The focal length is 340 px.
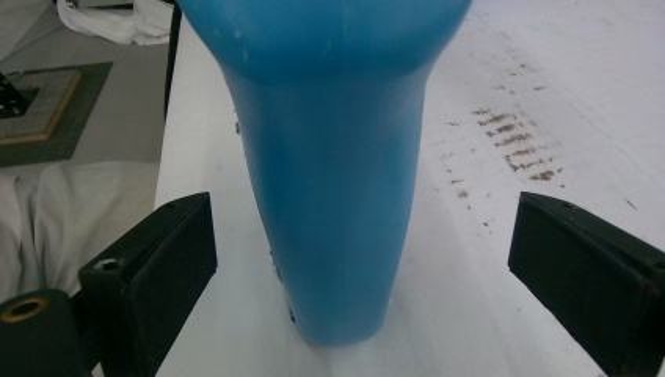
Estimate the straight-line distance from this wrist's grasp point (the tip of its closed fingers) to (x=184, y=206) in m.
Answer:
0.053

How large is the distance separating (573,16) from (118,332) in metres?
0.440

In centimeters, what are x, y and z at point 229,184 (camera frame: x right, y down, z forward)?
(-6.5, -0.2, 21.6)

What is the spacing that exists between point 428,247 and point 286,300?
0.263 ft

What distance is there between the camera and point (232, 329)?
16.1 centimetres

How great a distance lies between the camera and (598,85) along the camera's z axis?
26.8cm

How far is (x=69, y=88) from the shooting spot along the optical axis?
136.6 cm

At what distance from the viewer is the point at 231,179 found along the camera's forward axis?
8.62 inches

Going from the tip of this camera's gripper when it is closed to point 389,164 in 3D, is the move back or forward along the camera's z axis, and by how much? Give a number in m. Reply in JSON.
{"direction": "back", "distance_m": 0.047}

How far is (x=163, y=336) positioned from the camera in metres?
0.070

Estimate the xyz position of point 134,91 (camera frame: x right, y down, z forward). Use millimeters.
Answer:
(-801, -389, 1372)

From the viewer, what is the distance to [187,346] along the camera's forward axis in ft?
0.514

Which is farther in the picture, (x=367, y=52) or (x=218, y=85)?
(x=218, y=85)

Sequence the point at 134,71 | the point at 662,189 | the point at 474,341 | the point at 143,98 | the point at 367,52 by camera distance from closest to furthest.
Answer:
the point at 367,52
the point at 474,341
the point at 662,189
the point at 143,98
the point at 134,71

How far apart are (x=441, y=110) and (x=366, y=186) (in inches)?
8.21

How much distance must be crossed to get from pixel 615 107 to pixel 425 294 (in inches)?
8.45

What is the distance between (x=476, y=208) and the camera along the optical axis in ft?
0.654

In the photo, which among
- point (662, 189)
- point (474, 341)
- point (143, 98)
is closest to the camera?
point (474, 341)

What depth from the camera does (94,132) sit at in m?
1.229

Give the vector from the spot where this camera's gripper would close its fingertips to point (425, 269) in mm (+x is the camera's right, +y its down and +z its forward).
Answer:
(40, 36, 64)

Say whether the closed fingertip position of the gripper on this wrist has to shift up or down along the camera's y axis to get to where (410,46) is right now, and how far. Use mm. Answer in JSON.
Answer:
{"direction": "up", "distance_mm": 25}

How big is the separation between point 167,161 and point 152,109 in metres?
1.250

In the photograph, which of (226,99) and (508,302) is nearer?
(508,302)

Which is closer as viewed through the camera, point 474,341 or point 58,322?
point 58,322

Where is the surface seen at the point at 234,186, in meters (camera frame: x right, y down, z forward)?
(-0.062, -0.001, 0.216)

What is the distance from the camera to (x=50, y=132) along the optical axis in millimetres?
1228

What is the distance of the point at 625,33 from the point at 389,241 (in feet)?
1.231
